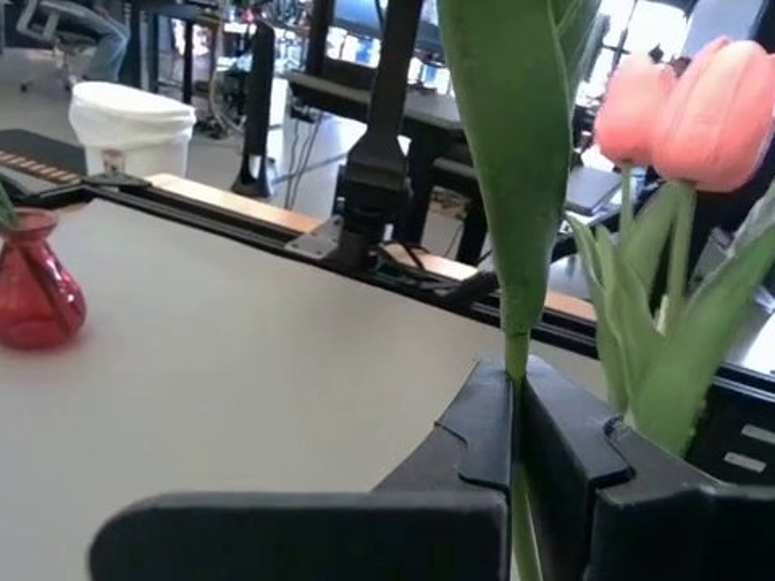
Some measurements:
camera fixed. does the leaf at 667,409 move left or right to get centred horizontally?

left

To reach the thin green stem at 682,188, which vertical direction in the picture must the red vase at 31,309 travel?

up

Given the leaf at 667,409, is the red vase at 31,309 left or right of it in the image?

left

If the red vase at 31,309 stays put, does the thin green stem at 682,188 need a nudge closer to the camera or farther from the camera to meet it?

farther

